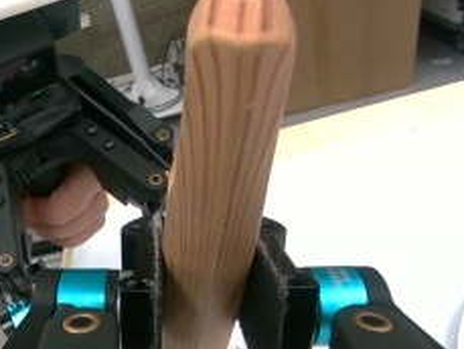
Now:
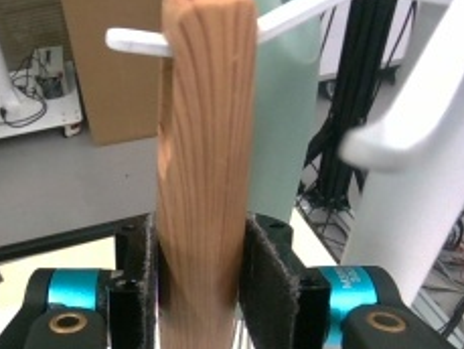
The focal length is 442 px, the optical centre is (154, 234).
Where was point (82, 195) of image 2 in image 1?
hidden
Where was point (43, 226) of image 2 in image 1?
hidden
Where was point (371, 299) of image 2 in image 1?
on the gripper
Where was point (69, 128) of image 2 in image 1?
hidden
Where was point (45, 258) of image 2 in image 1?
hidden
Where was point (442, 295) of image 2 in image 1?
out of view
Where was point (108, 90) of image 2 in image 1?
hidden
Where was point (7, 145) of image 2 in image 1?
hidden
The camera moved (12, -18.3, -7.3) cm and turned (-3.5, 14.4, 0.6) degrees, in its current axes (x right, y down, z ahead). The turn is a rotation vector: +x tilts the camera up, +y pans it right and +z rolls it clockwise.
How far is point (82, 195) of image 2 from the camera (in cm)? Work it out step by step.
Same point in image 1: hidden, so can't triangulate
Depth ~ 169.3 cm
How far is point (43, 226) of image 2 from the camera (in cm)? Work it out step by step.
Same point in image 1: hidden, so can't triangulate
Depth ~ 159.8 cm
